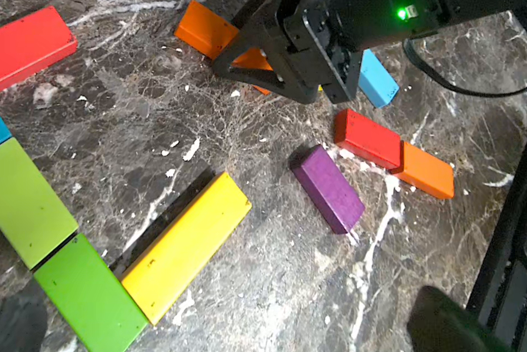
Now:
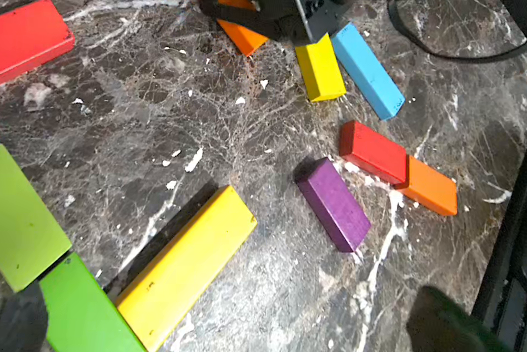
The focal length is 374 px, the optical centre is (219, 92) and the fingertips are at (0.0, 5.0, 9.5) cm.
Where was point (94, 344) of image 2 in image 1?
[101, 315]
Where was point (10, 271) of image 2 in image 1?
[25, 249]
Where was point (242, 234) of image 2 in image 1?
[237, 217]
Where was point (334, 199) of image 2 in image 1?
[328, 183]
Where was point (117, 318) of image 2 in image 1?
[121, 292]
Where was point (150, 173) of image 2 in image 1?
[150, 162]
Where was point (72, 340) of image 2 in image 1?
[81, 311]
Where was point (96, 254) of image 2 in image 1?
[102, 236]
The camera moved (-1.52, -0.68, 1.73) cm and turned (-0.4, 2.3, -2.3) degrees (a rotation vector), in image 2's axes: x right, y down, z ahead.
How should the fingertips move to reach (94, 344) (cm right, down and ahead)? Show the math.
In image 1: (101, 315)
Lens distortion: small
Without the rotation = (101, 315) rotated by (0.4, -2.3, 2.3) degrees = (76, 309)
Parallax in y = 309 - 344 = -35 px
Pixels from centre = 309 - 92 = 217 px
Depth = (focal length · move down - pixels from centre · move ahead) / parallax = (374 · (-0.68) - 217 · 1.73) / (-35) = (-254.32 - 375.41) / (-35) = -629.73 / (-35) = 18.0 cm
Right of the camera ≈ -6.0 cm
Down from the camera ≈ 11.4 cm
Offset = (right, down, depth) - fingertips = (-6.0, 11.4, 18.0) - (0.0, 5.0, 9.5) = (-6.0, 6.4, 8.5) cm
Between the fingers? no
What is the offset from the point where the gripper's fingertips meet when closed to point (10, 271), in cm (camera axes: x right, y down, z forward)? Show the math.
In image 1: (25, 249)
Lens distortion: small
Without the rotation = (25, 249) rotated by (0.4, -2.3, 2.3) degrees = (0, 241)
Parallax in y = 241 - 271 = -30 px
Pixels from centre = 241 - 92 = 149 px
Depth = (focal length · move down - pixels from centre · move ahead) / parallax = (374 · (-0.68) - 149 · 1.73) / (-30) = (-254.32 - 257.77) / (-30) = -512.09 / (-30) = 17.1 cm
Right of the camera ≈ -9.6 cm
Down from the camera ≈ 7.7 cm
Offset = (right, down, depth) - fingertips = (-9.6, 7.7, 17.1) - (0.0, 5.0, 9.5) = (-9.6, 2.7, 7.6) cm
Between the fingers? no
